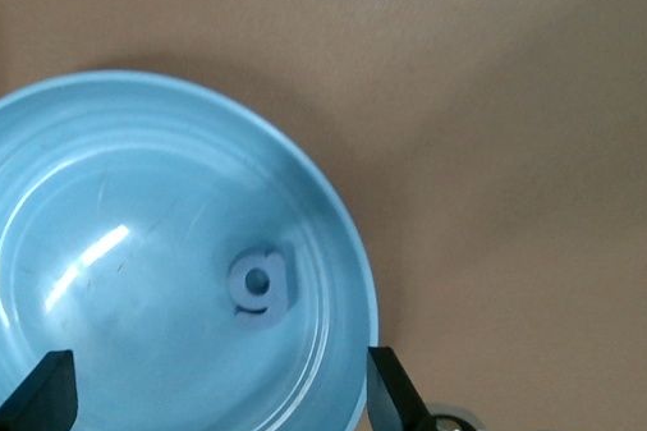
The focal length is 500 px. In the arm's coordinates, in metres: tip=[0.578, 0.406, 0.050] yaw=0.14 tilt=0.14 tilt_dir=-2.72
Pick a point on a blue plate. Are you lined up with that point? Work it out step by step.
Blue plate: pixel (73, 212)
Spot straight below the gripper: (240, 305)
Offset right in the image ≈ -0.074 m
Offset up in the image ≈ 0.037 m
Image right, in the arm's axes = (cos(yaw), sin(yaw)) = (cos(0.14), sin(0.14)) = (0.990, 0.140)
Image up, in the arm's axes = (-sin(yaw), cos(yaw)) = (-0.140, 0.990)
Move = offset right × image right + offset up × image up = -0.074 × (0.990, 0.140) + 0.037 × (-0.140, 0.990) = (-0.078, 0.026) m
Goal = tip + move = (0.578, 0.406) + (-0.078, 0.026) = (0.500, 0.432) m
Distance to move = √((-0.078)² + 0.026²) = 0.082 m
Lined up (within 0.02 m)? 0.082 ≥ 0.02, so no
